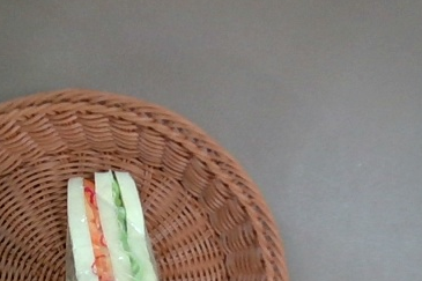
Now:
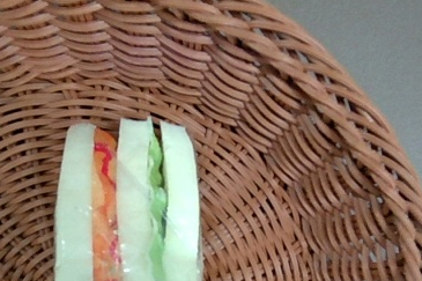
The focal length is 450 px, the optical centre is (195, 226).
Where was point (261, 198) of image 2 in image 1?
[182, 206]
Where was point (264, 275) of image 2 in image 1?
[189, 251]
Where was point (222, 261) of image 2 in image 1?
[163, 246]
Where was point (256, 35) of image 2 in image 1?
[157, 124]
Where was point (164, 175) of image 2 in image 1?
[122, 200]
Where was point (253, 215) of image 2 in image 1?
[178, 217]
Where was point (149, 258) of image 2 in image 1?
[120, 241]
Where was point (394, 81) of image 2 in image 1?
[255, 128]
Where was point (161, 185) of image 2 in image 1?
[121, 205]
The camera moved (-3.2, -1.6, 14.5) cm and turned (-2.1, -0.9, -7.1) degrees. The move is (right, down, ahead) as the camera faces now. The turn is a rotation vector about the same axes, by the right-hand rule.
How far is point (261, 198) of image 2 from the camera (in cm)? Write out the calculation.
Match in image 1: (182, 206)
Lens distortion: small
Corrected for the turn = (182, 206) rotated by (2.1, 0.9, 7.1) degrees = (193, 188)
Parallax in x = 193 - 261 = -68 px
Pixels from centre = 193 - 195 = -2 px
Depth = (focal length · move right - pixels from centre · move ahead) / parallax = (450 · (-3.2) - (-2) · 14.5) / (-68) = (-1440 - (-29)) / (-68) = -1411 / (-68) = 20.8 cm
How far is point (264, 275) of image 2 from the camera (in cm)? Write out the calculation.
Match in image 1: (189, 251)
Lens distortion: small
Corrected for the turn = (189, 251) rotated by (2.1, 0.9, 7.1) degrees = (194, 234)
Parallax in x = 194 - 264 = -70 px
Pixels from centre = 194 - 195 = -1 px
Depth = (focal length · move right - pixels from centre · move ahead) / parallax = (450 · (-3.2) - (-1) · 14.5) / (-70) = (-1440 - (-14.5)) / (-70) = -1425.5 / (-70) = 20.4 cm
